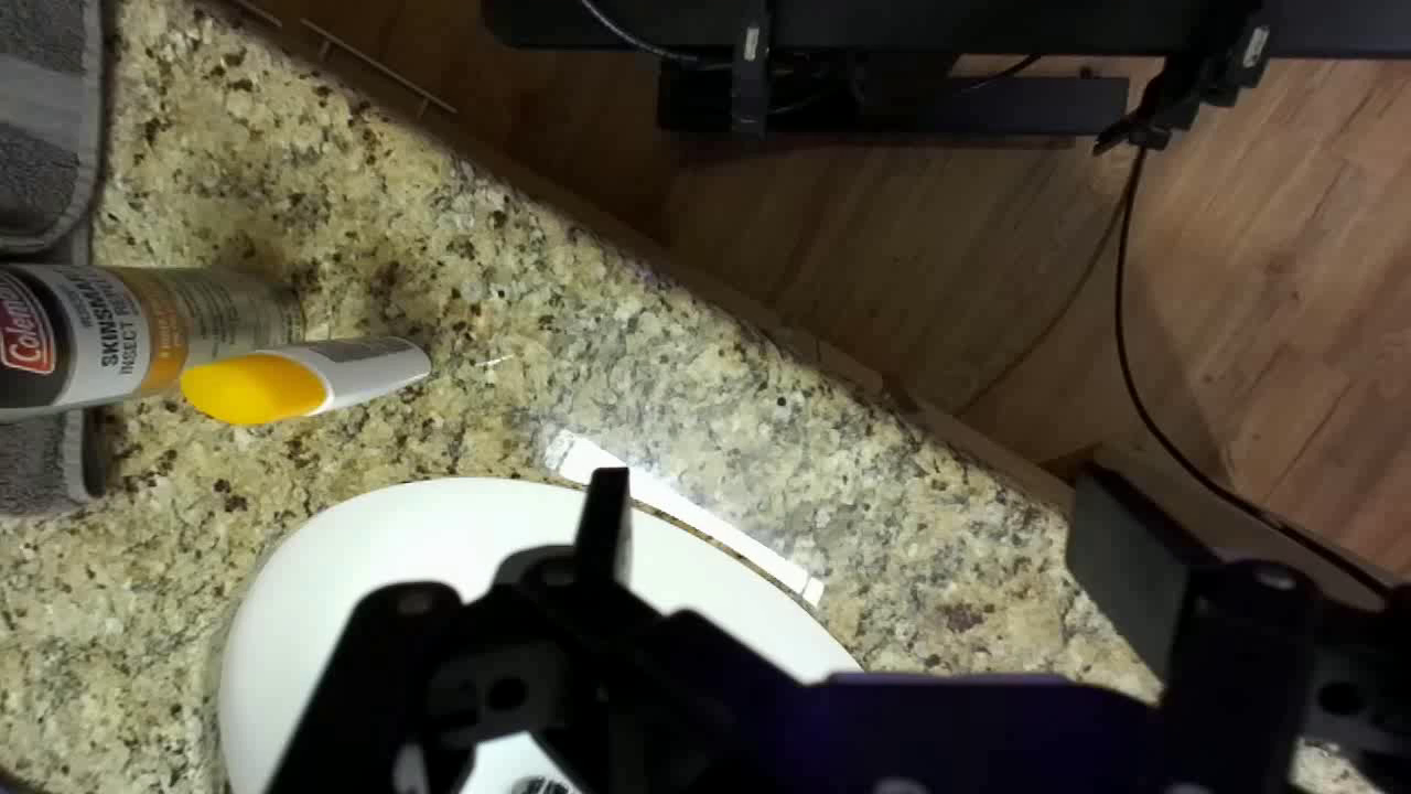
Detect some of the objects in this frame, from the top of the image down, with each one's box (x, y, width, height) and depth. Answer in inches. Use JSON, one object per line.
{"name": "gray cloth", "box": [0, 0, 105, 515], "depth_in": 14.7}
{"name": "insect repellent bottle", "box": [0, 265, 303, 157], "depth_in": 10.8}
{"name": "yellow and white bottle", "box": [181, 337, 249, 89], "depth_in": 11.2}
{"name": "white plate", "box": [218, 479, 641, 315], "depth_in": 15.7}

